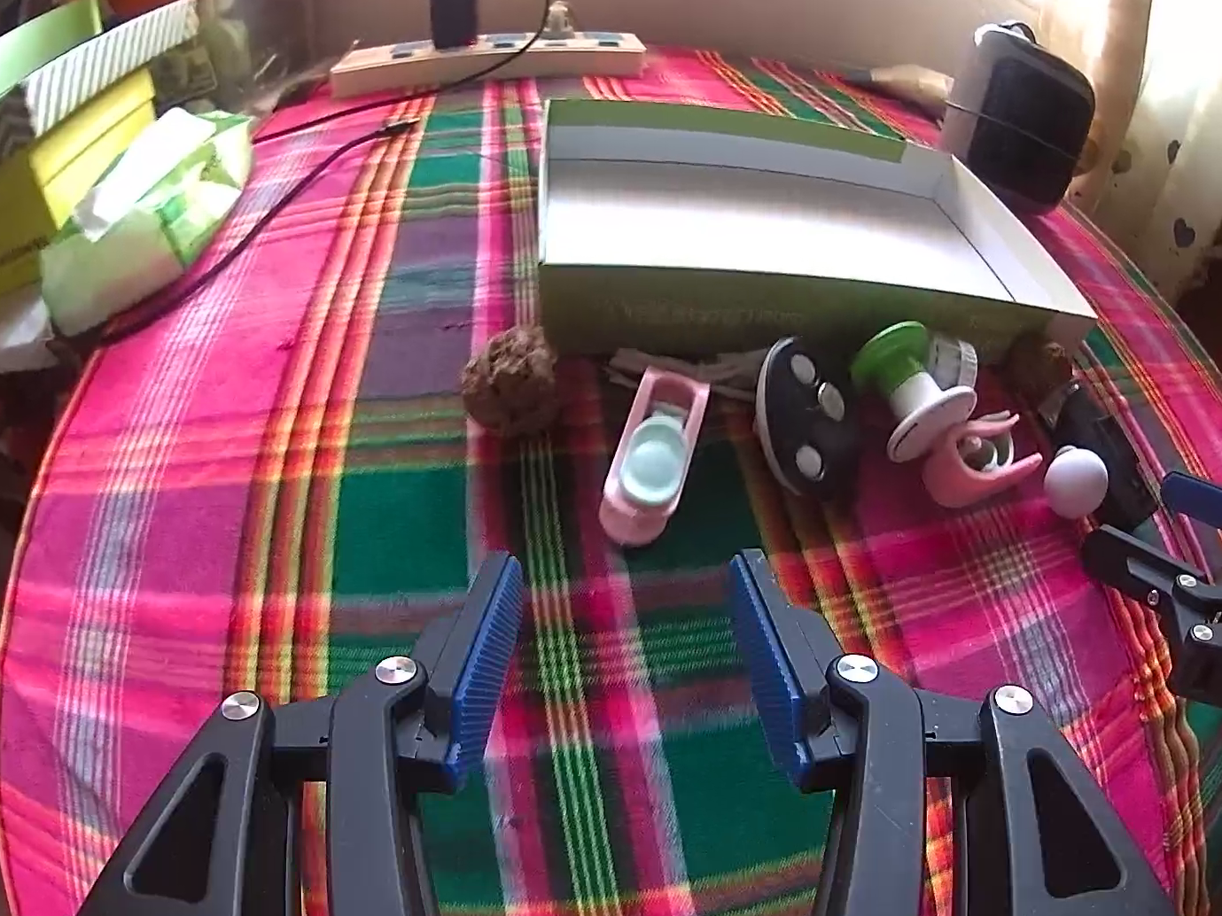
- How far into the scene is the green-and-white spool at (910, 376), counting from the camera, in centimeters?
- About 14.7 centimeters
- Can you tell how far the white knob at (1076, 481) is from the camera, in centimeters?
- About 13.7 centimeters
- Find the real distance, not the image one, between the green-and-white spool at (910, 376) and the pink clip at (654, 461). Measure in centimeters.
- About 8.5 centimeters
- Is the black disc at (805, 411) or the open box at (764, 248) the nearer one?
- The black disc
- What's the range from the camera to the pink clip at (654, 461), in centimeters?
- About 12.4 centimeters
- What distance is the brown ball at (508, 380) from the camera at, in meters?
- About 0.132 meters
